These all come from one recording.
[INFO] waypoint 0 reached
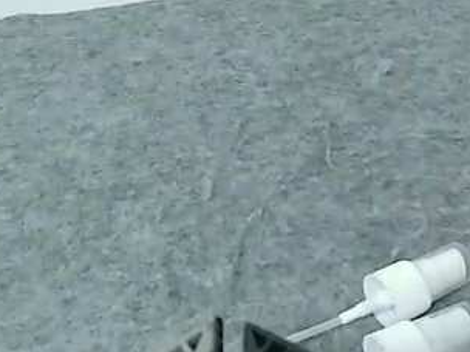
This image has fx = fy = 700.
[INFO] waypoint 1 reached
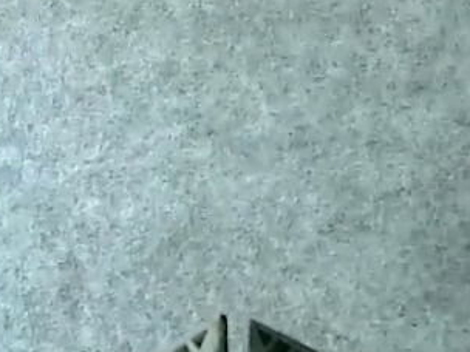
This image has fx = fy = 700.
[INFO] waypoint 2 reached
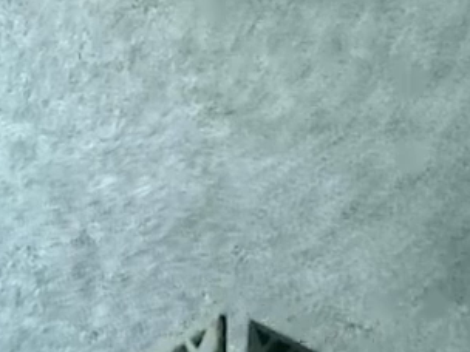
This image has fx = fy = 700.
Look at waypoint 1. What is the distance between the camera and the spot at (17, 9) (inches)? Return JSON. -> {"value_in": 10.2}
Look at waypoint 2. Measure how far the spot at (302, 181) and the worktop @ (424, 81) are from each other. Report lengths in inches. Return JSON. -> {"value_in": 1.8}
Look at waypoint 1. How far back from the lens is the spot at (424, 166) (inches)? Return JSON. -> {"value_in": 7.7}
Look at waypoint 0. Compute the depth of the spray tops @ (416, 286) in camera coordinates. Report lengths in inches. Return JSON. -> {"value_in": 10.5}
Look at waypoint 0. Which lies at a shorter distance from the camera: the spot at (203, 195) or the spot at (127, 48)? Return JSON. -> {"value": "spot at (203, 195)"}
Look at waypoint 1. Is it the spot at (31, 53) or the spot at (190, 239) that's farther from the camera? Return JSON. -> {"value": "spot at (31, 53)"}
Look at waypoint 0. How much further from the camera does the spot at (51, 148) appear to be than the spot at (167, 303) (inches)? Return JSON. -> {"value_in": 3.1}
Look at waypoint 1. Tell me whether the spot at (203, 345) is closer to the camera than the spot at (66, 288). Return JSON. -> {"value": true}
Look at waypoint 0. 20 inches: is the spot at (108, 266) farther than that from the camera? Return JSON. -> {"value": false}
